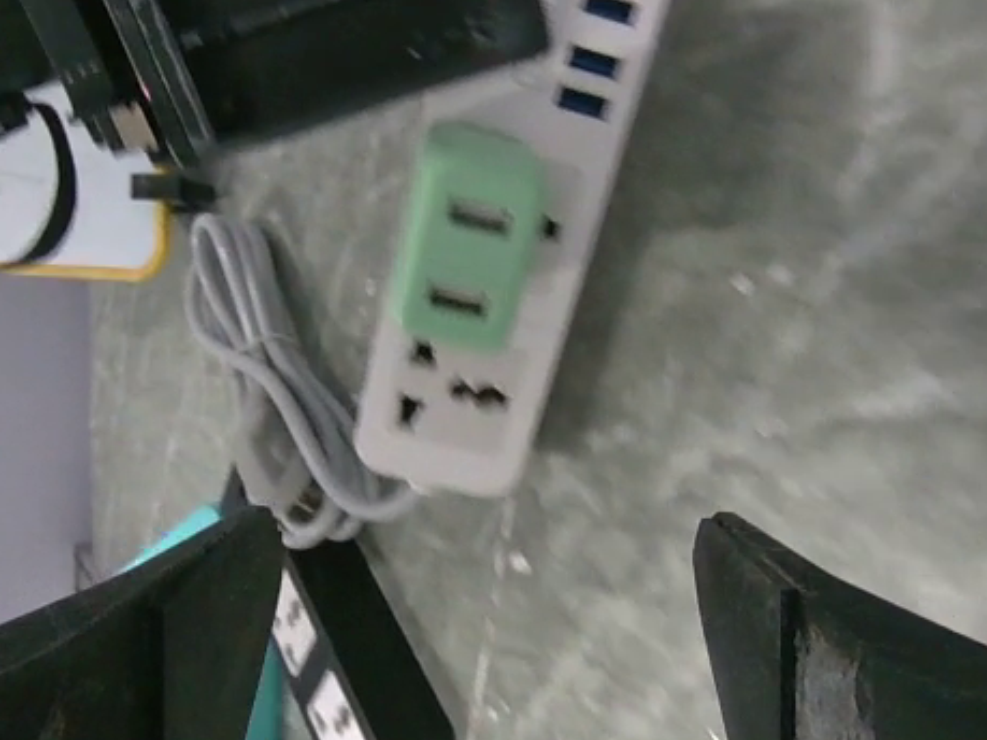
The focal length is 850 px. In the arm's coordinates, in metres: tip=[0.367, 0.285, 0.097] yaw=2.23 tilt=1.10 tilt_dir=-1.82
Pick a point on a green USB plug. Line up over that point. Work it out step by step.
Green USB plug: at (474, 218)
Going straight down, the gripper lands at: (780, 470)
Error right in the picture ≈ -0.025 m
Error up in the picture ≈ 0.056 m
Picture right, in the arm's axes = (cos(yaw), sin(yaw)) = (cos(2.23), sin(2.23)) = (-0.612, 0.790)
Picture up, in the arm's axes = (-sin(yaw), cos(yaw)) = (-0.790, -0.612)
Move = error right * picture right + error up * picture up = -0.025 * (-0.612, 0.790) + 0.056 * (-0.790, -0.612) = (-0.029, -0.054) m
Target = tip + move = (0.367, 0.285) + (-0.029, -0.054) = (0.338, 0.231) m
Length of the move = sqrt((-0.029)^2 + (-0.054)^2) = 0.061 m
Lined up before the move (within 0.02 m)? 0.061 >= 0.02, so no
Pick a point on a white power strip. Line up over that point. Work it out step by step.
White power strip: at (450, 418)
Going straight down, the gripper lands at: (780, 470)
Error right in the picture ≈ -0.079 m
Error up in the picture ≈ 0.009 m
Picture right, in the arm's axes = (cos(yaw), sin(yaw)) = (cos(2.23), sin(2.23)) = (-0.612, 0.790)
Picture up, in the arm's axes = (-sin(yaw), cos(yaw)) = (-0.790, -0.612)
Move = error right * picture right + error up * picture up = -0.079 * (-0.612, 0.790) + 0.009 * (-0.790, -0.612) = (0.041, -0.068) m
Target = tip + move = (0.367, 0.285) + (0.041, -0.068) = (0.408, 0.217) m
Length of the move = sqrt(0.041^2 + (-0.068)^2) = 0.079 m
Lined up before the move (within 0.02 m)? 0.079 >= 0.02, so no
